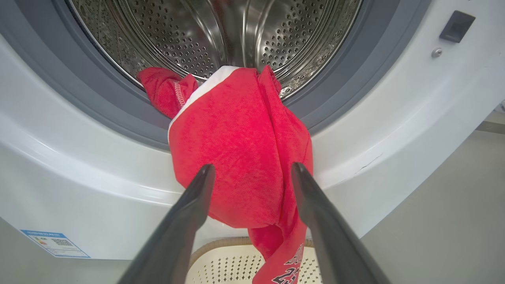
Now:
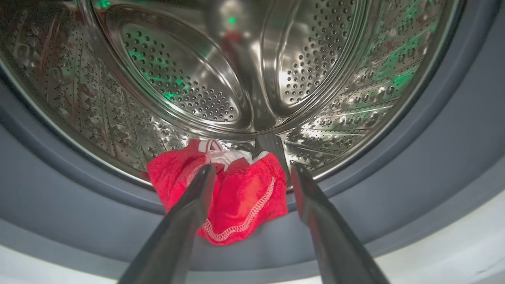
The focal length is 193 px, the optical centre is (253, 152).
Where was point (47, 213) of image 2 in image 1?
[99, 80]
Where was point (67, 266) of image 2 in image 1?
[108, 118]
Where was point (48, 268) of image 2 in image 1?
[91, 120]
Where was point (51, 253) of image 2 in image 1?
[99, 105]
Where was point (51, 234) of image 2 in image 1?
[102, 92]
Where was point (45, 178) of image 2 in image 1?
[96, 61]
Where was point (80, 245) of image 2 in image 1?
[120, 105]
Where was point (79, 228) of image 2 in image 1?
[119, 97]
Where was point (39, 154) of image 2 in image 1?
[92, 46]
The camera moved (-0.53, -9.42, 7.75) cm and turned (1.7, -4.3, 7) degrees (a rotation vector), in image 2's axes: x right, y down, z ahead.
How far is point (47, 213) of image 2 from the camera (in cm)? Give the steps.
Match in image 1: (99, 80)
Lens distortion: too large to triangulate
Depth ~ 13.1 cm
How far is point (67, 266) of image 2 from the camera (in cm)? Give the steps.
Match in image 1: (108, 118)
Lens distortion: too large to triangulate
Depth ~ 13.0 cm
